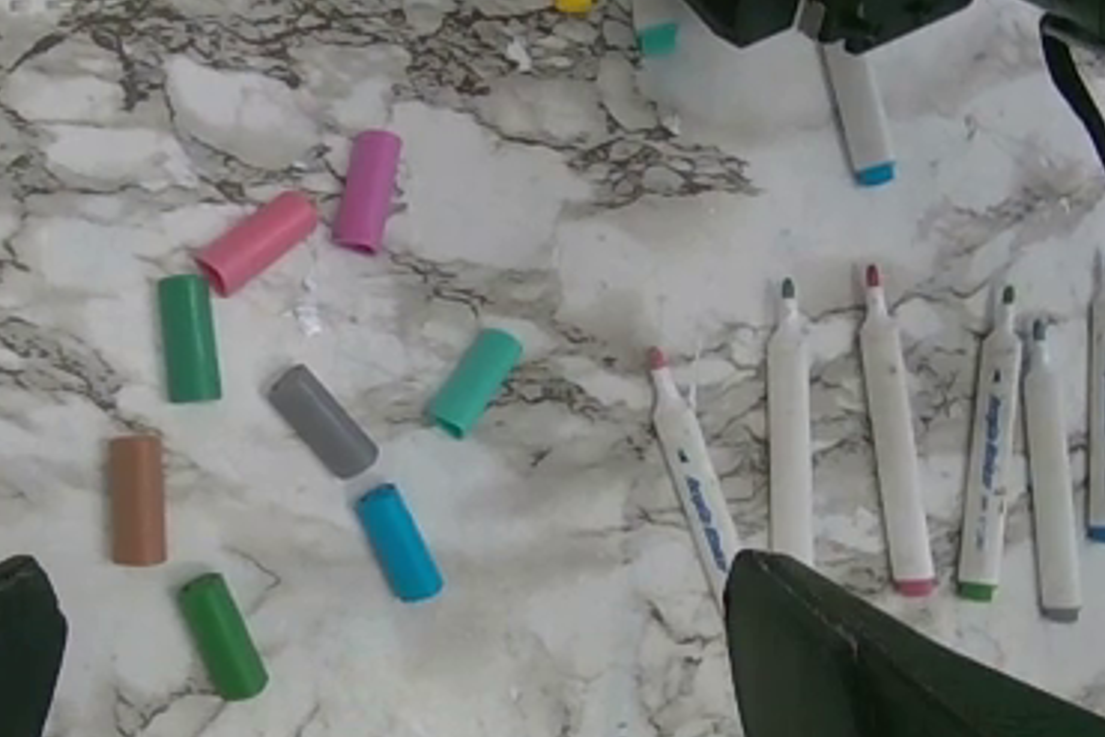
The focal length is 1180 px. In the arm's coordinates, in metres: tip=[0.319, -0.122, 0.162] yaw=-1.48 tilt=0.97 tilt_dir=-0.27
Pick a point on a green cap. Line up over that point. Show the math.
Green cap: pixel (207, 604)
Going straight down, the gripper lands at: (142, 516)
Error right in the image: about 0.016 m
Error up in the image: about -0.022 m
Image right, in the arm's axes = (cos(yaw), sin(yaw)) = (cos(-1.48), sin(-1.48)) = (0.091, -0.996)
Image up, in the arm's axes = (-sin(yaw), cos(yaw)) = (0.996, 0.091)
Move = error right * image right + error up * image up = 0.016 * (0.091, -0.996) + (-0.022) * (0.996, 0.091) = (-0.020, -0.018) m
Target = tip + move = (0.319, -0.122) + (-0.020, -0.018) = (0.299, -0.140) m
Distance to move = sqrt((-0.020)^2 + (-0.018)^2) = 0.027 m
Lined up before the move (within 0.02 m)? 0.027 >= 0.02, so no
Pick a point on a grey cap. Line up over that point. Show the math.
Grey cap: pixel (300, 401)
Going straight down, the gripper lands at: (142, 516)
Error right in the image: about 0.040 m
Error up in the image: about 0.028 m
Image right, in the arm's axes = (cos(yaw), sin(yaw)) = (cos(-1.48), sin(-1.48)) = (0.091, -0.996)
Image up, in the arm's axes = (-sin(yaw), cos(yaw)) = (0.996, 0.091)
Move = error right * image right + error up * image up = 0.040 * (0.091, -0.996) + 0.028 * (0.996, 0.091) = (0.032, -0.037) m
Target = tip + move = (0.319, -0.122) + (0.032, -0.037) = (0.351, -0.159) m
Distance to move = sqrt(0.032^2 + (-0.037)^2) = 0.049 m
Lined up before the move (within 0.02 m)? 0.049 >= 0.02, so no
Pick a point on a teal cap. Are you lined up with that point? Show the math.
Teal cap: pixel (491, 356)
Going straight down, the gripper lands at: (142, 516)
Error right in the image: about 0.093 m
Error up in the image: about 0.041 m
Image right, in the arm's axes = (cos(yaw), sin(yaw)) = (cos(-1.48), sin(-1.48)) = (0.091, -0.996)
Image up, in the arm's axes = (-sin(yaw), cos(yaw)) = (0.996, 0.091)
Move = error right * image right + error up * image up = 0.093 * (0.091, -0.996) + 0.041 * (0.996, 0.091) = (0.049, -0.089) m
Target = tip + move = (0.319, -0.122) + (0.049, -0.089) = (0.368, -0.211) m
Distance to move = sqrt(0.049^2 + (-0.089)^2) = 0.102 m
Lined up (within 0.02 m)? 0.102 >= 0.02, so no
